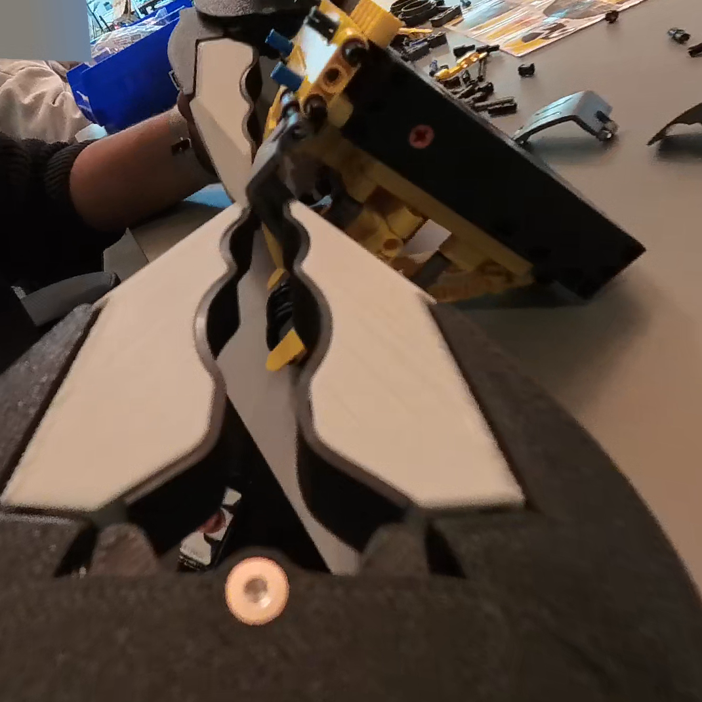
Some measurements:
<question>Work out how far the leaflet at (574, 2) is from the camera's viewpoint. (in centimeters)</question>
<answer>40.5 centimetres</answer>
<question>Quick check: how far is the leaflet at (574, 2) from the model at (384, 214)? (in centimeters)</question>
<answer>37.2 centimetres</answer>
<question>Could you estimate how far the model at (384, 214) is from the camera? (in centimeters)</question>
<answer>16.6 centimetres</answer>
